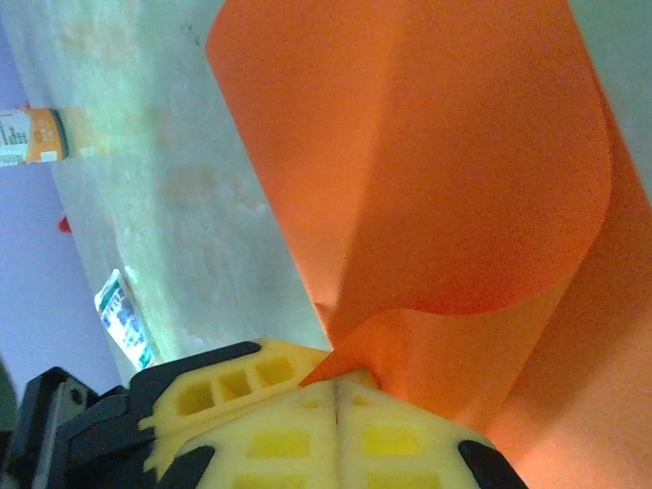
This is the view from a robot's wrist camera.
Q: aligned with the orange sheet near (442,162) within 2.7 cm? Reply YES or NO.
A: NO.
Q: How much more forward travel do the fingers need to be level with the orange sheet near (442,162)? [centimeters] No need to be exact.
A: Still 2 cm.
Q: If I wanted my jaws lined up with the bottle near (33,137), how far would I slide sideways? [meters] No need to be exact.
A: Something like 0.29 m left.
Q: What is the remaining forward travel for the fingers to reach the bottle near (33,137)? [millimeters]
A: I'd say 318 mm.
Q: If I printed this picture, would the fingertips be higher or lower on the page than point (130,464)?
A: The fingertips are higher in the picture.
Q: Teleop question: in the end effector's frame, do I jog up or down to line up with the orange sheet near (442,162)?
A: It's up.
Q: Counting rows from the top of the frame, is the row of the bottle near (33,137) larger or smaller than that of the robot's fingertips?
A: The row number is smaller for the bottle near (33,137).
